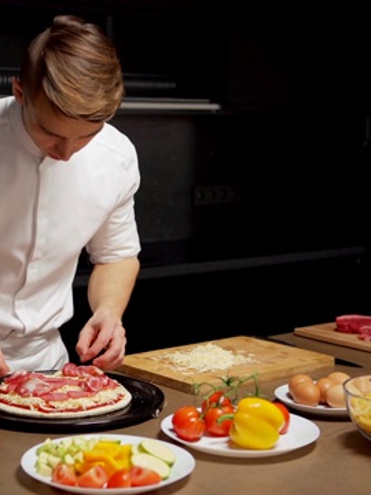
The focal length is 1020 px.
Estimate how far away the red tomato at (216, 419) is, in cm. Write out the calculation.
Opposite edges: (218, 406), (218, 437)
Actual size ~ 5.0 cm
Size in the image = 437 - 406 = 31 px
Depth = focal length * actual size / size in the image = 1020 * 5.0 / 31 = 164.5 cm
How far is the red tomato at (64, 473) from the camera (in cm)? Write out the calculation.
Opposite edges: (52, 476), (77, 476)
Actual size ~ 3.6 cm
Size in the image = 77 - 52 = 25 px
Depth = focal length * actual size / size in the image = 1020 * 3.6 / 25 = 146.9 cm
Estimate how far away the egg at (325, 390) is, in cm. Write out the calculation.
Opposite edges: (335, 380), (320, 403)
Actual size ~ 4.8 cm
Size in the image = sqrt((335 - 320)**2 + (403 - 380)**2) = 27 px
Depth = focal length * actual size / size in the image = 1020 * 4.8 / 27 = 181.3 cm
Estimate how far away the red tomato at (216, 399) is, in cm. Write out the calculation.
Opposite edges: (204, 401), (229, 397)
Actual size ~ 4.1 cm
Size in the image = sqrt((229 - 204)**2 + (401 - 397)**2) = 25 px
Depth = focal length * actual size / size in the image = 1020 * 4.1 / 25 = 167.3 cm
